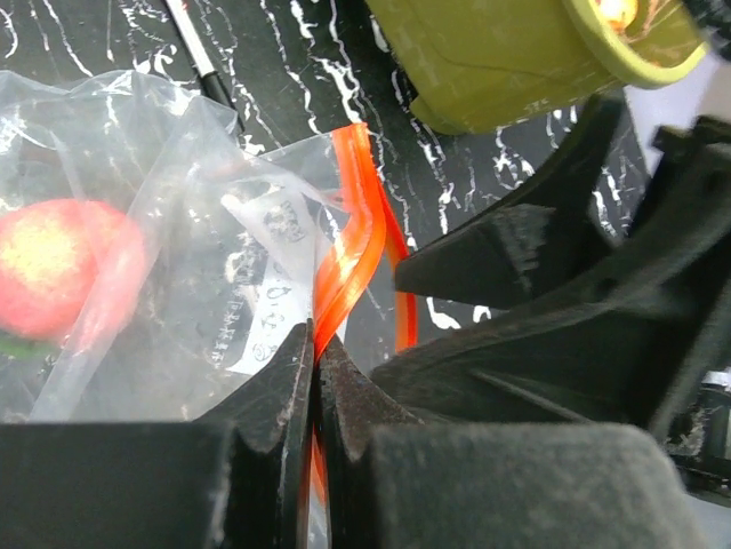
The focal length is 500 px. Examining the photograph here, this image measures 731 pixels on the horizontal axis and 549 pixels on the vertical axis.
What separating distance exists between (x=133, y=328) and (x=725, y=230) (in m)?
0.28

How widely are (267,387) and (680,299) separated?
0.338ft

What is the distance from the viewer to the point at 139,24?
0.29 metres

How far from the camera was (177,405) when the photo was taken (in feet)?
0.95

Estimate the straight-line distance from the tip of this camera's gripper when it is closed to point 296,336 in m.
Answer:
0.02

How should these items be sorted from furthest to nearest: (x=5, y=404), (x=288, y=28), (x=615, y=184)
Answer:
(x=615, y=184) > (x=288, y=28) > (x=5, y=404)

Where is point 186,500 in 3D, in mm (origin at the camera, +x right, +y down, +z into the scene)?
(-13, 16, 35)

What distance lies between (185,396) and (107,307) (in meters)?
0.07

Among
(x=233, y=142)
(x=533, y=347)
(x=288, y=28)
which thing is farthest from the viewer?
(x=288, y=28)

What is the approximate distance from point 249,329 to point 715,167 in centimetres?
25.3

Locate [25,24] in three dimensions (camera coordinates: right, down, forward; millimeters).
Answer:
(-188, -139, 257)

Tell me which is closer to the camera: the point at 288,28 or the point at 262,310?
the point at 262,310

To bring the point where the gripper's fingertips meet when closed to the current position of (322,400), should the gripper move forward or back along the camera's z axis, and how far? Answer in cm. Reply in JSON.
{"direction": "back", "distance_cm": 5.0}

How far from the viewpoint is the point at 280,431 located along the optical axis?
0.245 feet

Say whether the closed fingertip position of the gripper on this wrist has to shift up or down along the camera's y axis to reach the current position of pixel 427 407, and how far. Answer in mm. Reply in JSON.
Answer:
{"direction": "down", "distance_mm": 23}

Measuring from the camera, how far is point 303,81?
357 mm

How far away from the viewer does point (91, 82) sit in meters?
0.27

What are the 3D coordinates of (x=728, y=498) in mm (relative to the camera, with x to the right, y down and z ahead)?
(276, 171, 397)

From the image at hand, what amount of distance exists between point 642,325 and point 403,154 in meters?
0.29

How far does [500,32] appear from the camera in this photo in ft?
1.01

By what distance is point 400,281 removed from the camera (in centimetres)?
24.3

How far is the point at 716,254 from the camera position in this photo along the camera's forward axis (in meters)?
0.12

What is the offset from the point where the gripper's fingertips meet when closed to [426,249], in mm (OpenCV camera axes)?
(43, -32, 87)

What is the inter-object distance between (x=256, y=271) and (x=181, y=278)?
48mm

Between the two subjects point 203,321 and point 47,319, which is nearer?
point 47,319

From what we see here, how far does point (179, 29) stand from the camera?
0.30 meters

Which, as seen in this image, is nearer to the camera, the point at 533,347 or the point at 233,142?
the point at 533,347
